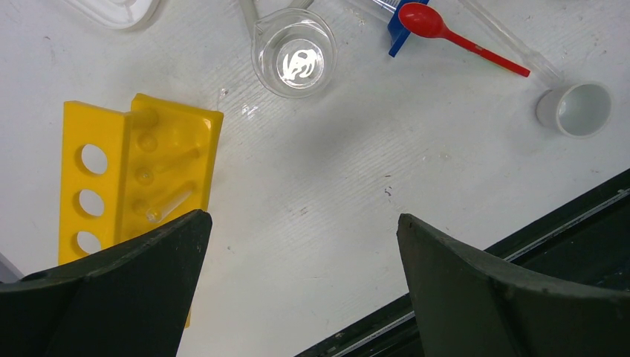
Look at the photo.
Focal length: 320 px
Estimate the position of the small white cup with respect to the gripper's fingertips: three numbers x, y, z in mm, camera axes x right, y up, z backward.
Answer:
[229, 81, -123]
